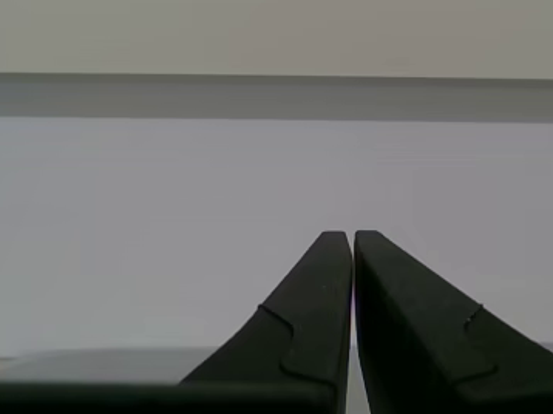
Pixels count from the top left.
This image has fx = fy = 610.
Prompt: By how much does the camera's distance to pixel (217,271) exceed its distance to pixel (442,298) (cm)? Just the number.
Response: 50.8

Prompt: Camera distance of pixel (42,144) (cm)? Just the number.
Response: 53.4

Prompt: I'd like the distance from the camera to pixel (425,176). I need it in cm. Just the number.
Response: 54.6

Prompt: Camera distance of pixel (261,125) (cm)? Just the number.
Response: 52.7

